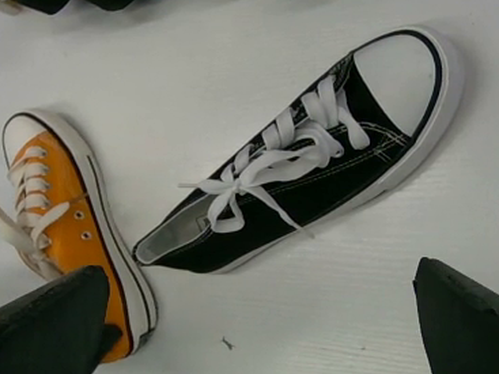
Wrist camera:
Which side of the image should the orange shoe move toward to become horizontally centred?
right

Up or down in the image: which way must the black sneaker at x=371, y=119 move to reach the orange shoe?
down

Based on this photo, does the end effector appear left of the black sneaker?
yep

